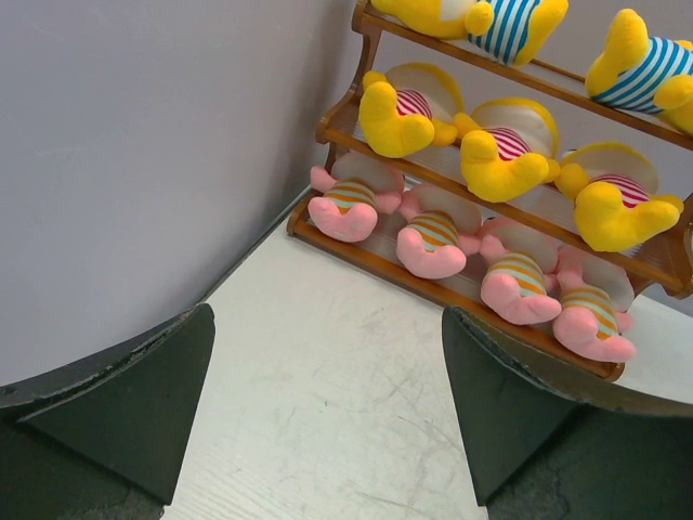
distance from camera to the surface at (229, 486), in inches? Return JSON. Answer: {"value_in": 15.0}
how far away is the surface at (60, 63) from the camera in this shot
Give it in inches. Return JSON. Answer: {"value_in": 9.5}
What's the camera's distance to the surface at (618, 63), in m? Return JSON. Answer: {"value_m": 0.410}
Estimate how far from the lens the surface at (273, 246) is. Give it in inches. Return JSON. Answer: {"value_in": 23.8}
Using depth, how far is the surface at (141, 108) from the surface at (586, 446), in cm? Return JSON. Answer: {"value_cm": 34.6}
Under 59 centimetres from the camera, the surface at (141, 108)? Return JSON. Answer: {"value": true}
